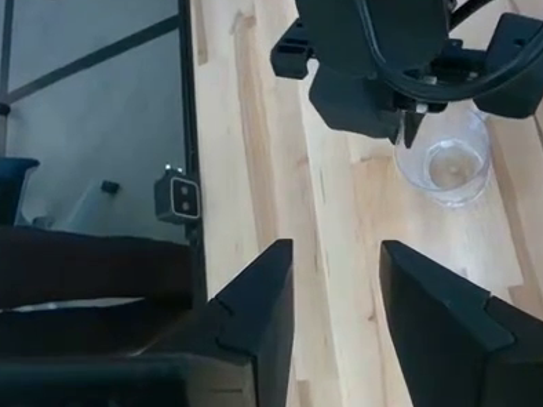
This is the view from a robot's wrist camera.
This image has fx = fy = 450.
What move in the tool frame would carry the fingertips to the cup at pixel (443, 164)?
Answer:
Right 0.122 meters, down 0.079 meters and forward 0.313 meters.
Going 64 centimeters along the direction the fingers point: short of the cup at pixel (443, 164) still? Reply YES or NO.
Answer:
NO.
